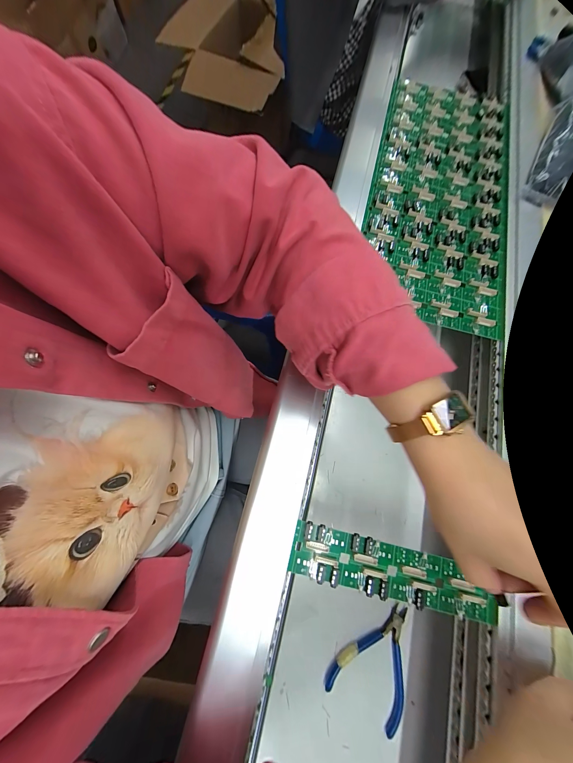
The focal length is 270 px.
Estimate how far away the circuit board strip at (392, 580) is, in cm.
23.3
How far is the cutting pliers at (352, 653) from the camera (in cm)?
30.4
